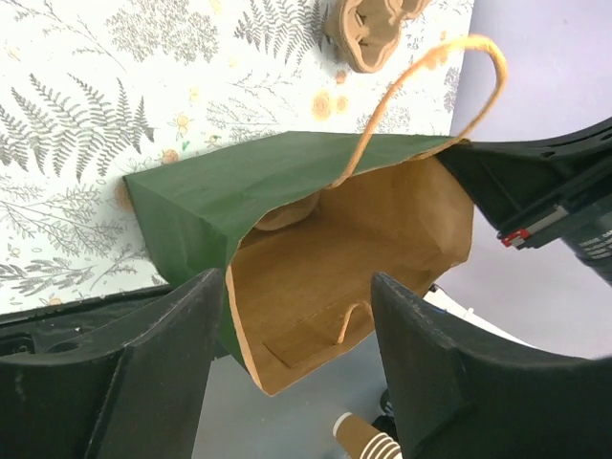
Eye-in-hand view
1. Can you tell me which is farther away, the point at (177,64) or the point at (160,359)? Reply in plain English.
The point at (177,64) lies farther out.
2. Does the point at (373,76) appear closer to the camera than the point at (375,415) in this picture? (Y/N)
Y
3. Need depth of the point at (477,366) from the camera. In inches, please. Reply in plain English.
Depth: 2.4 inches.
